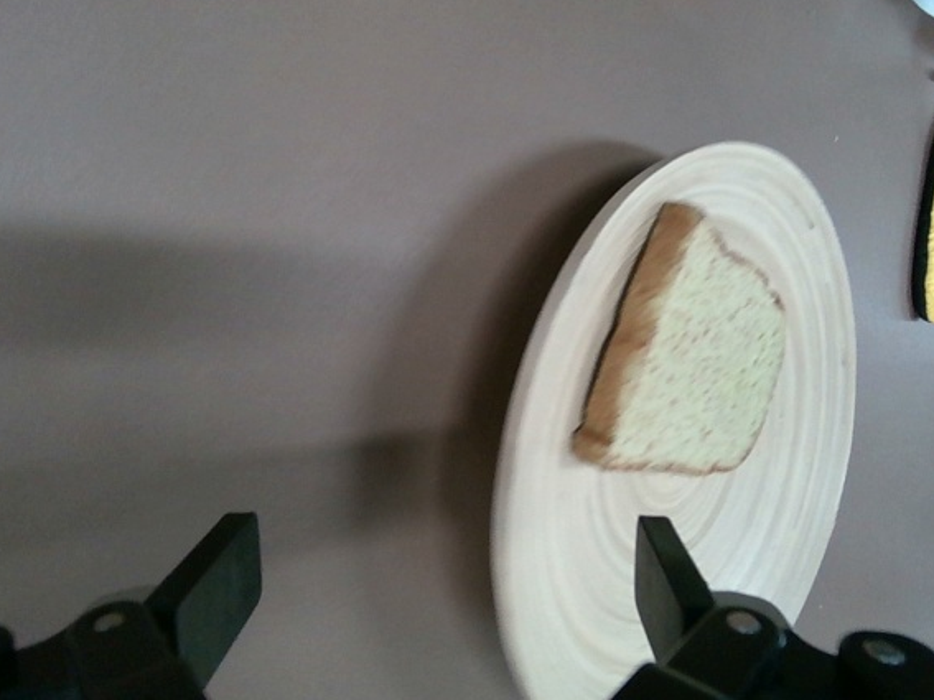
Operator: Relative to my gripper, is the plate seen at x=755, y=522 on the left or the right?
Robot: right
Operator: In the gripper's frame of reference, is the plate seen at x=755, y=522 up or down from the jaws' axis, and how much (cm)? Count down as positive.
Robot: 8.6
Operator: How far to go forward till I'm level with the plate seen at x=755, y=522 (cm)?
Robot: 21.6
